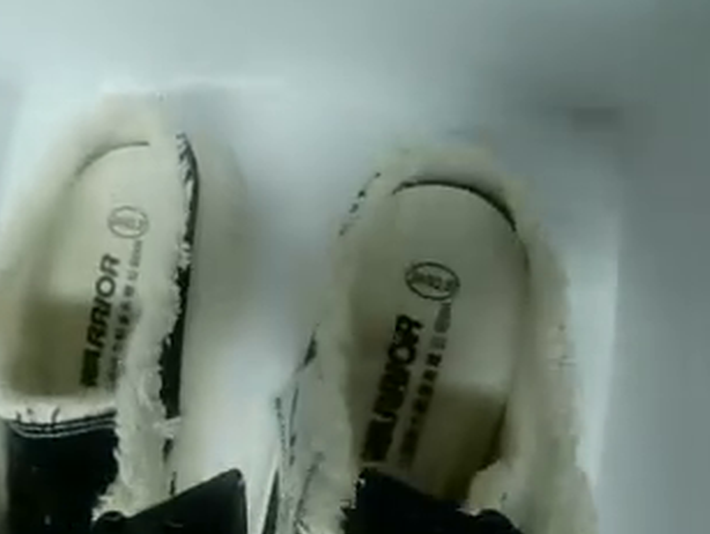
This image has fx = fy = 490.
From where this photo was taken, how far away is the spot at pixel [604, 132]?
198 mm
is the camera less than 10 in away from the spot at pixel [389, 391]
yes
